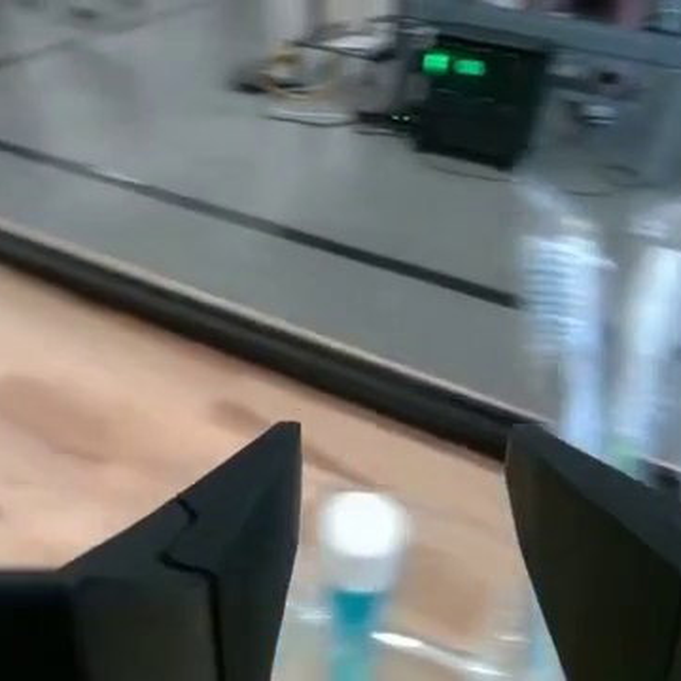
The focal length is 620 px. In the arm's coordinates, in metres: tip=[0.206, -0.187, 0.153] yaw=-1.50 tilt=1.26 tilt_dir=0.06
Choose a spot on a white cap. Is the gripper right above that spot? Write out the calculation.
White cap: at (356, 549)
Going straight down, the gripper lands: below the picture
Offset right in the picture ≈ -0.004 m
Offset up in the picture ≈ 0.026 m
Picture right, in the arm's axes = (cos(yaw), sin(yaw)) = (cos(-1.50), sin(-1.50)) = (0.071, -0.997)
Picture up, in the arm's axes = (-sin(yaw), cos(yaw)) = (0.997, 0.071)
Move = offset right * picture right + offset up * picture up = -0.004 * (0.071, -0.997) + 0.026 * (0.997, 0.071) = (0.026, 0.006) m
Goal = tip + move = (0.206, -0.187) + (0.026, 0.006) = (0.232, -0.181) m
Length of the move = sqrt(0.026^2 + 0.006^2) = 0.027 m
Lined up (within 0.02 m)? 0.027 >= 0.02, so no
